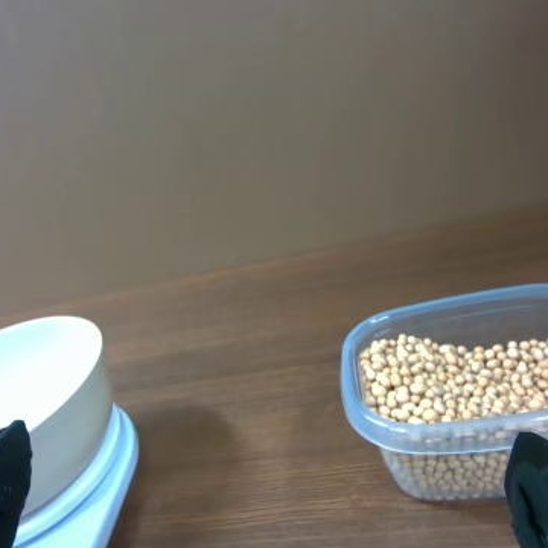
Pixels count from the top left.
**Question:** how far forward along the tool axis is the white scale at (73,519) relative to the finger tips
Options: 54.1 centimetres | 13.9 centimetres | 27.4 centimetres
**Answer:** 13.9 centimetres

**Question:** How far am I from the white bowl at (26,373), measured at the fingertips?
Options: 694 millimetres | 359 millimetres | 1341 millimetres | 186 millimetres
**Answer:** 359 millimetres

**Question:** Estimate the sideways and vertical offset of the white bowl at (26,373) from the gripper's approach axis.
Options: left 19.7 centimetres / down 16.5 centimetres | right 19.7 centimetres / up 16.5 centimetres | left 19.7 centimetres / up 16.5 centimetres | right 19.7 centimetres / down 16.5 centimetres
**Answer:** left 19.7 centimetres / down 16.5 centimetres

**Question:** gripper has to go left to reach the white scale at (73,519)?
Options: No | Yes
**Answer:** Yes

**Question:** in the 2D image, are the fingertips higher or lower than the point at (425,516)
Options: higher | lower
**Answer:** higher

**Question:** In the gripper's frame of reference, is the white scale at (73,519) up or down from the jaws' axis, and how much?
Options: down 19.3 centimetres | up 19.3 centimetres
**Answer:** down 19.3 centimetres

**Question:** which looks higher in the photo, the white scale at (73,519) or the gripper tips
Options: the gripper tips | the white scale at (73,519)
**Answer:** the gripper tips

